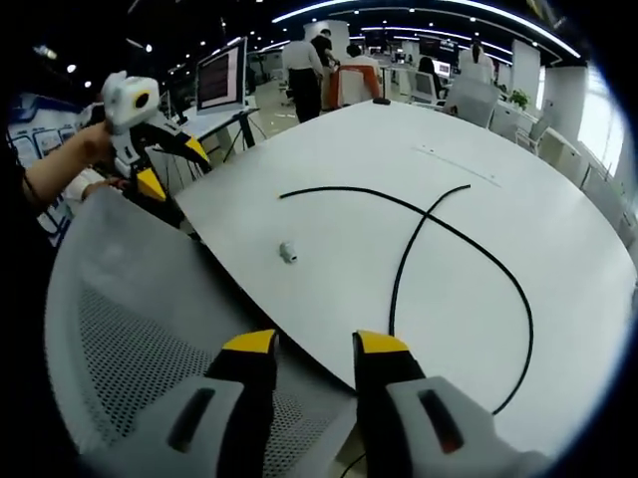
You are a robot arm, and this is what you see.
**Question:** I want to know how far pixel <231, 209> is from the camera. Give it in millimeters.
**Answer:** 428 mm

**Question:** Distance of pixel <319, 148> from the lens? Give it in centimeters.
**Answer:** 56.9 cm

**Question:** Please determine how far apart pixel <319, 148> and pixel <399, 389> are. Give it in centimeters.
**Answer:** 60.6 cm

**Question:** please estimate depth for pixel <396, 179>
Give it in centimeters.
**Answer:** 42.9 cm

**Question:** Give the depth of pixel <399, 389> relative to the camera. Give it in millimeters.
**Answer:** 54 mm

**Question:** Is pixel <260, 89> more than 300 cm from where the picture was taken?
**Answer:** yep

